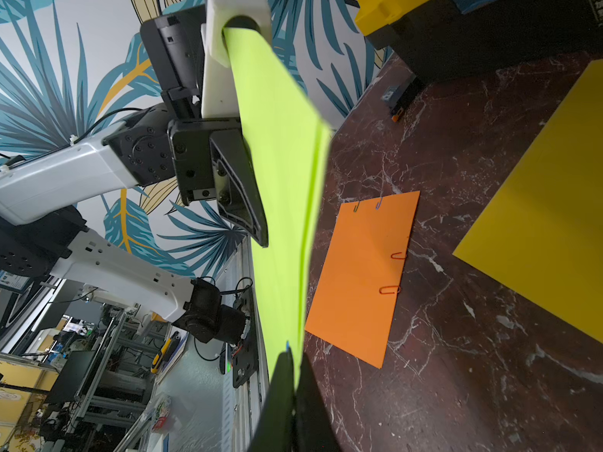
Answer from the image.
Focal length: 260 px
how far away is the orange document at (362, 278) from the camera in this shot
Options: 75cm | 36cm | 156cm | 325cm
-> 36cm
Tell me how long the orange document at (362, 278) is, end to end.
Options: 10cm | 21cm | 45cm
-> 21cm
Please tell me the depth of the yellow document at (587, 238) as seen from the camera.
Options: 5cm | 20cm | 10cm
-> 20cm
